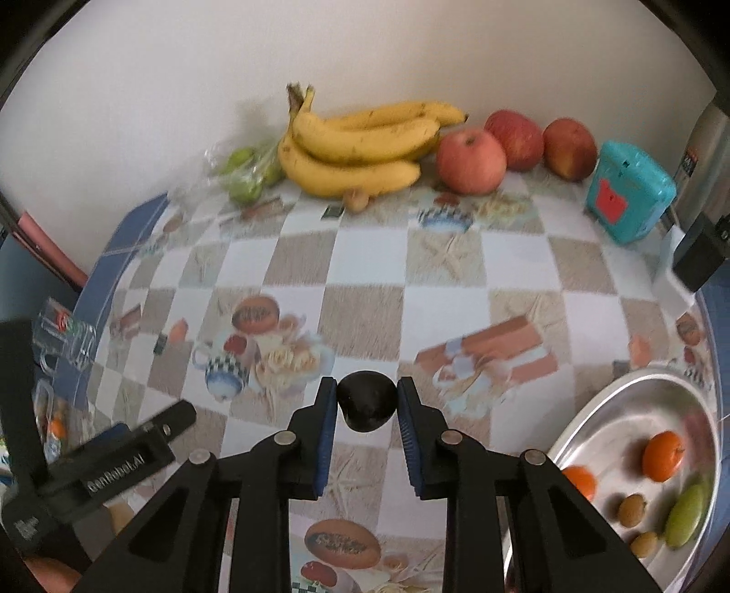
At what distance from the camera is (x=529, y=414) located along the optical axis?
15.5cm

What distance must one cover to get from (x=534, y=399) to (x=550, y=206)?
0.656 ft

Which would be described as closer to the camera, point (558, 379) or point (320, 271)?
point (558, 379)

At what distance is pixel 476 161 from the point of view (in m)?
0.213

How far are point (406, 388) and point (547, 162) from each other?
0.325 meters

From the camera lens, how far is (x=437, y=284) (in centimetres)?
21.4

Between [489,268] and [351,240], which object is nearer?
[489,268]

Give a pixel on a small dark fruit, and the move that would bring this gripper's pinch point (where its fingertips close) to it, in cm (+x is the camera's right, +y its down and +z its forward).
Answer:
(366, 407), offset (0.0, 0.2, -1.9)

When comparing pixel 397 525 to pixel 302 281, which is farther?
pixel 302 281

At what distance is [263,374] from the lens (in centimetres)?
21.1

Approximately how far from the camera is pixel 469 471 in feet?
0.205

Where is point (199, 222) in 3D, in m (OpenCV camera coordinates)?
(-0.240, -0.134, 0.344)

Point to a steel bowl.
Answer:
[593,424]

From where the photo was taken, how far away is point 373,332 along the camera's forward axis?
0.682 feet

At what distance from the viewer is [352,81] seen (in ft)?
0.895

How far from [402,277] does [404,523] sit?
0.601 ft

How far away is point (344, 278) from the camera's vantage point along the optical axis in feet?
0.770

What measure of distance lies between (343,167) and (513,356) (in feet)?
0.785

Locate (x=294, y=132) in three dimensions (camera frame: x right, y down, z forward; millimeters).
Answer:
(-78, -204, 261)
